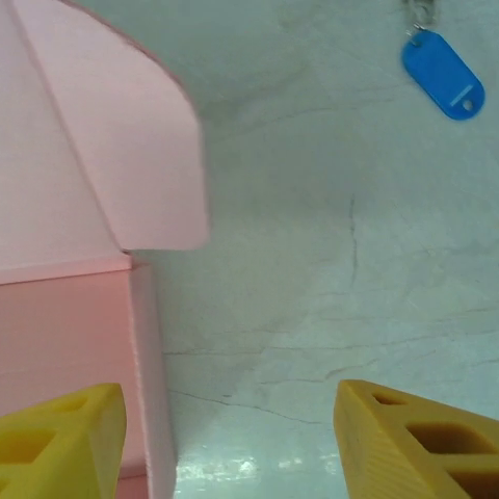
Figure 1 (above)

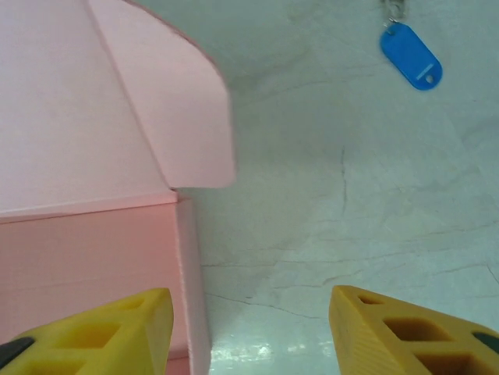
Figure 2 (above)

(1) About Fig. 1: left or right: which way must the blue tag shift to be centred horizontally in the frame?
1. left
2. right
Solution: 1
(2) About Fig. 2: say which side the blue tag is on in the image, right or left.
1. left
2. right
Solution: 2
